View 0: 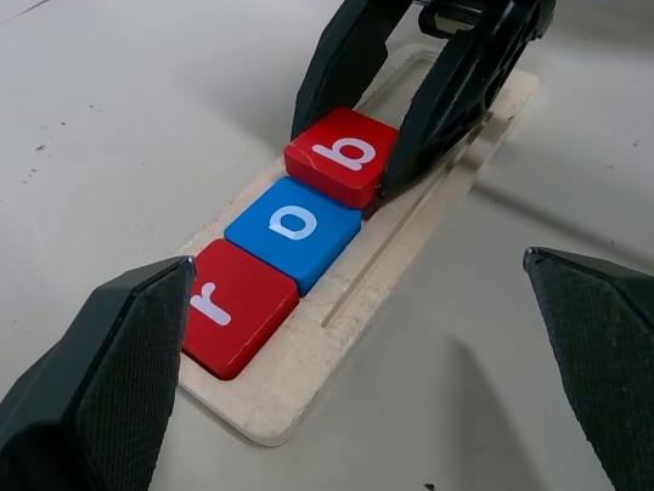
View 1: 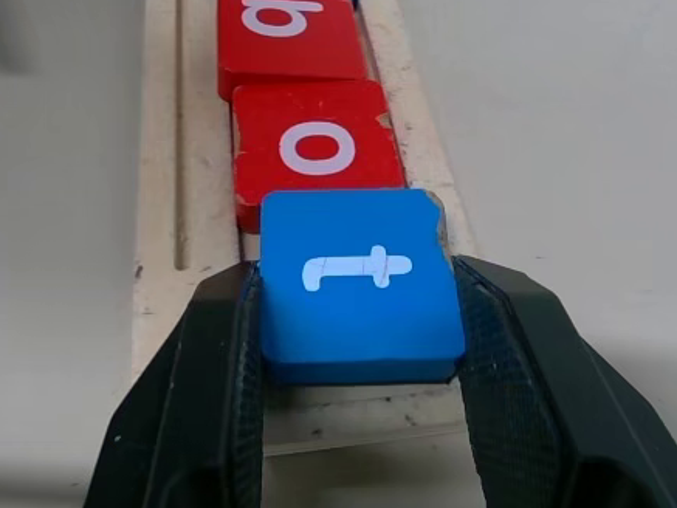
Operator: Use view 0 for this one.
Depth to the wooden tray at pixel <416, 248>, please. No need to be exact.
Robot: The wooden tray at pixel <416, 248> lies at roughly 14 cm from the camera.
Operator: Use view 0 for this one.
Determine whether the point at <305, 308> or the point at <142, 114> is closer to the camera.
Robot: Of the point at <142, 114> and the point at <305, 308>, the one nearer the lens is the point at <305, 308>.
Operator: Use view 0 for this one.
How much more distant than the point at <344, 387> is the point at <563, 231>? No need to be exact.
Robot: How much farther the point at <563, 231> is than the point at <344, 387> from the camera: 3 cm.
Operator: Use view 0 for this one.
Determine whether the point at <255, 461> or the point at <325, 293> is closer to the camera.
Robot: Between the point at <255, 461> and the point at <325, 293>, the one that comes first in depth is the point at <255, 461>.
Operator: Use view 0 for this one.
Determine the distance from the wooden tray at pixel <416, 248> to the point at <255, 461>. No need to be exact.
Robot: A straight line from the wooden tray at pixel <416, 248> to the point at <255, 461> would be 7 cm long.
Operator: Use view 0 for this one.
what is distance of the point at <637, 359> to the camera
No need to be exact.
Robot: From where the picture was taken, the point at <637, 359> is about 7 cm away.
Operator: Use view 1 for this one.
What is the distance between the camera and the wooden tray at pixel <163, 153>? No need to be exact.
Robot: From where the picture was taken, the wooden tray at pixel <163, 153> is about 12 cm away.
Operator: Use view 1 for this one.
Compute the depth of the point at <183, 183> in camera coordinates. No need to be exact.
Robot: The z-distance from the camera to the point at <183, 183> is 12 cm.
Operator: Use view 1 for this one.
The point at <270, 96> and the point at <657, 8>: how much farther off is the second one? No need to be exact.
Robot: Along the viewing axis, the point at <657, 8> lies beyond the point at <270, 96> by 4 cm.
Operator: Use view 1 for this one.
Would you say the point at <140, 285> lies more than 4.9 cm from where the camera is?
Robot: yes
